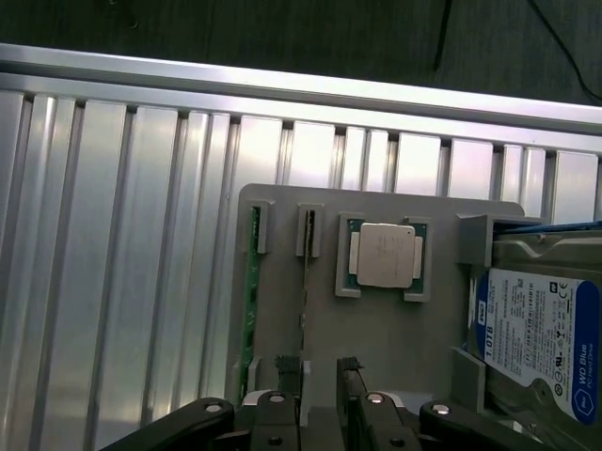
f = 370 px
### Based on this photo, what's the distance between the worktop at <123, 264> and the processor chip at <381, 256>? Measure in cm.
18.5

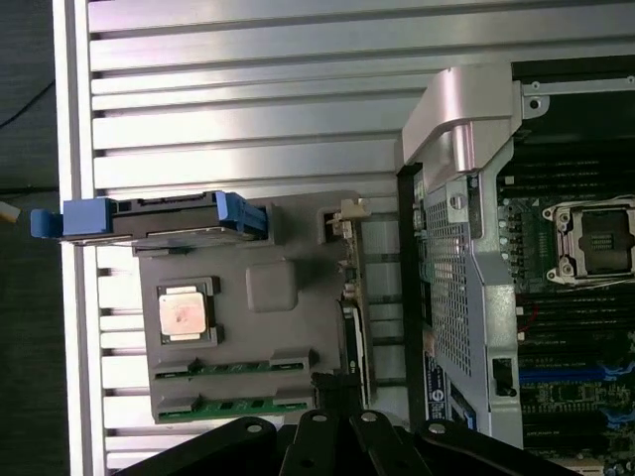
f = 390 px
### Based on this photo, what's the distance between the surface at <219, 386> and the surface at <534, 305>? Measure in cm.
30.0

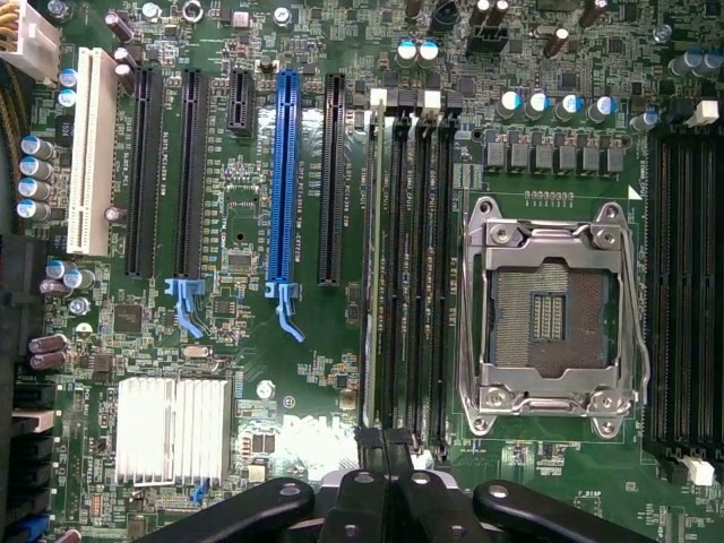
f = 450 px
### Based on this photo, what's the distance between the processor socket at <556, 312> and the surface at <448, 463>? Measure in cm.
7.9

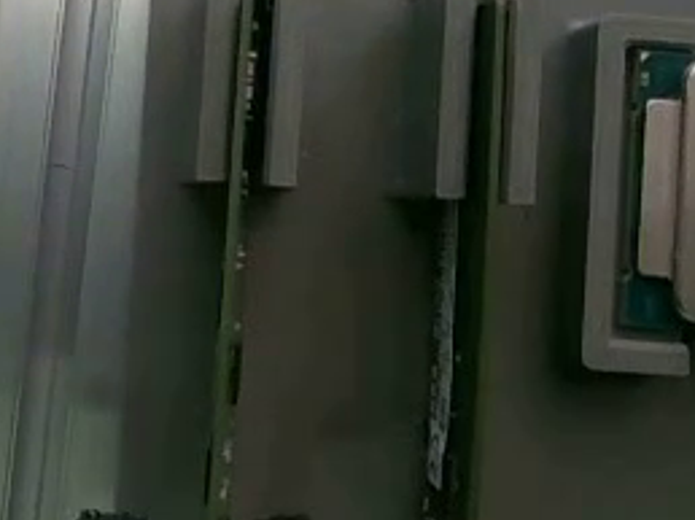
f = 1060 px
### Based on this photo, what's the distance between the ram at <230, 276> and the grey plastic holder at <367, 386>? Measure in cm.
3.7

